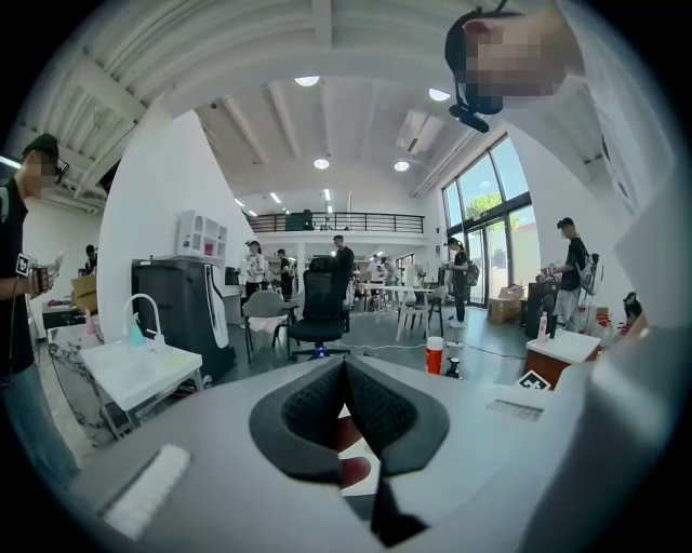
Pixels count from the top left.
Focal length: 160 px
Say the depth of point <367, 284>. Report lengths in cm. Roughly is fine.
441 cm.
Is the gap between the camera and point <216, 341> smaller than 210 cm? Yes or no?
Yes.
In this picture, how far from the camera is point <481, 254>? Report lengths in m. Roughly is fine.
3.85 m.
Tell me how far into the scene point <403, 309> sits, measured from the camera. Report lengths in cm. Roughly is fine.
212 cm.
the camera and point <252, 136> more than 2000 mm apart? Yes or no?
Yes.
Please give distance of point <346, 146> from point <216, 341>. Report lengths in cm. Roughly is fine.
692 cm.
